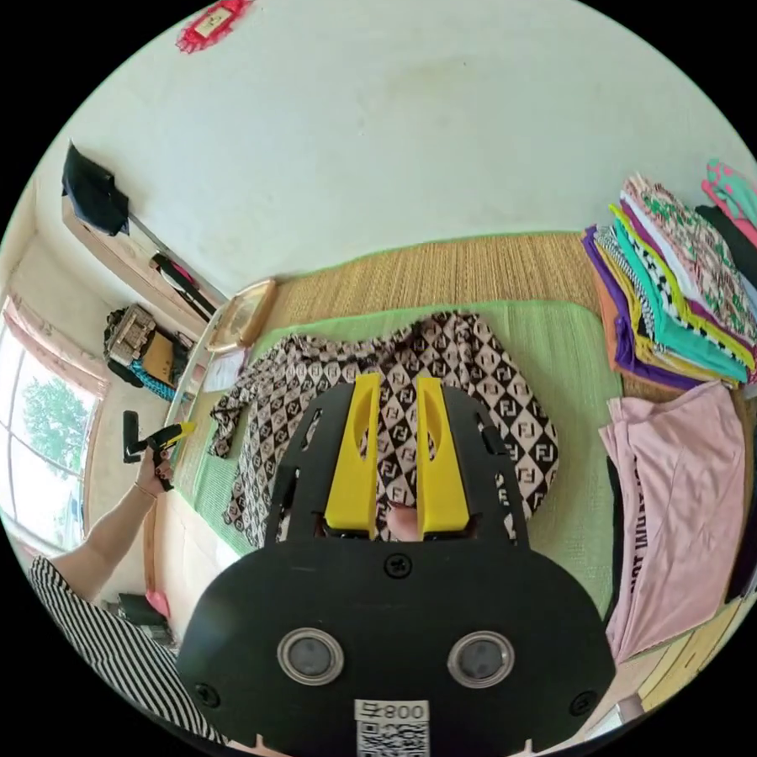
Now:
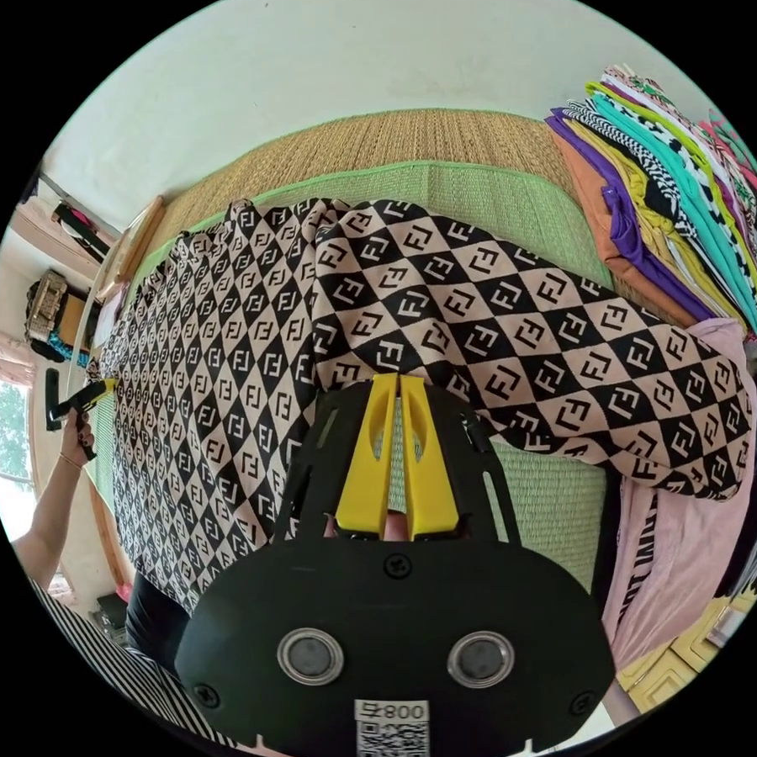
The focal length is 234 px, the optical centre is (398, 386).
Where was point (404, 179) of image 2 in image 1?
[497, 319]
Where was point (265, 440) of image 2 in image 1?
hidden
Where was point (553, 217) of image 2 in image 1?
[584, 340]
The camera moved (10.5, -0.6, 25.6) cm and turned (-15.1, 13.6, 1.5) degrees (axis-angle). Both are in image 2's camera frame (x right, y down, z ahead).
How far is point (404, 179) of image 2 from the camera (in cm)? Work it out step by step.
Same point in image 1: (497, 319)
Lens distortion: too large to triangulate
Estimated depth ≈ 27.5 cm
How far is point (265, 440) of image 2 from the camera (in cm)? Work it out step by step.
Same point in image 1: hidden, so can't triangulate
Estimated depth ≈ 22.8 cm
